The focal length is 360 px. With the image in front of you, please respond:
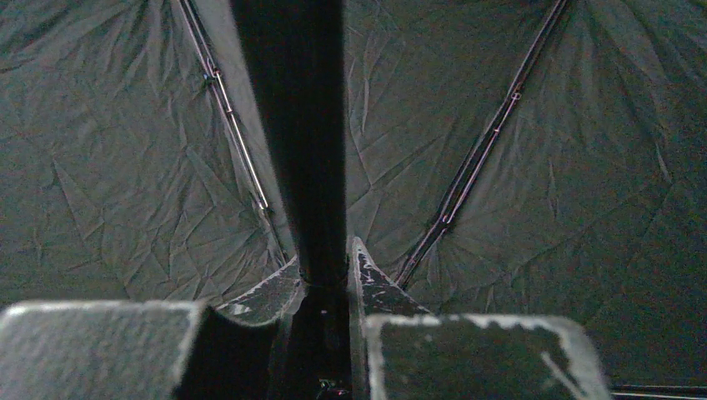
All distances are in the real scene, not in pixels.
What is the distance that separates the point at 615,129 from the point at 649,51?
77 mm

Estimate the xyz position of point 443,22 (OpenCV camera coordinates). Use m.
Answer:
(0.082, -0.161, 0.321)

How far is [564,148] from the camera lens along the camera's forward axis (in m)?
0.277

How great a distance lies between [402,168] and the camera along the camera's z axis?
0.931 feet

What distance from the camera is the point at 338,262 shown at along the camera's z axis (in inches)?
3.38

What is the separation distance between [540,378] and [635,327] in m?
0.268

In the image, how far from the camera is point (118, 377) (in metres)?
0.030

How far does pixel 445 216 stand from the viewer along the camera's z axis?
27.1cm

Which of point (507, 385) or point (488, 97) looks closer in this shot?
point (507, 385)

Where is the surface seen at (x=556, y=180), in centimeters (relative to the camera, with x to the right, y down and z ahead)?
(15.4, -1.7, 27.0)

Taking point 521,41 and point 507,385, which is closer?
point 507,385

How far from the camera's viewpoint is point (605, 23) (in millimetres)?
303

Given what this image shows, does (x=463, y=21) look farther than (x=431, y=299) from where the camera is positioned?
Yes

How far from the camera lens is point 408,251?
26.4 cm

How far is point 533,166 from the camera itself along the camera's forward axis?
27.7cm

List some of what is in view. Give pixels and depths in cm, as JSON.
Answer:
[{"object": "black shaft", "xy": [304, 142], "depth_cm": 5.6}, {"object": "black underside", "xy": [517, 209], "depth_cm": 26.8}]

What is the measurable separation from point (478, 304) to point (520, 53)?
213 millimetres

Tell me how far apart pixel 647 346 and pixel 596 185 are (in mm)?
111
